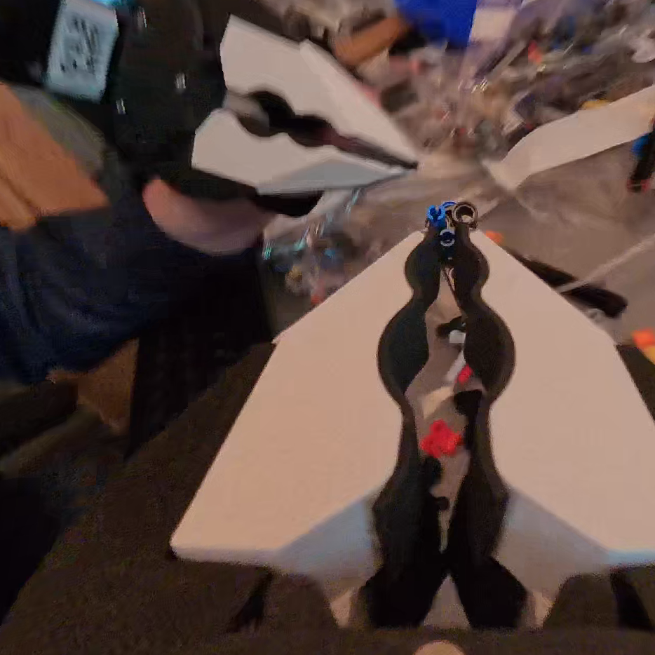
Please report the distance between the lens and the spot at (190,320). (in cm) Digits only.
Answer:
44.0
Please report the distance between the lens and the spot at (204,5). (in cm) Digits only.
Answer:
24.2
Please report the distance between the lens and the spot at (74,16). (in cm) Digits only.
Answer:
24.7
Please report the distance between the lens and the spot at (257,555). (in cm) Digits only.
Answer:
6.8
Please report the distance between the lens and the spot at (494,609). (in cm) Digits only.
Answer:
19.2
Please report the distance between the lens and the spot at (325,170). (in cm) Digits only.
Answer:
20.9
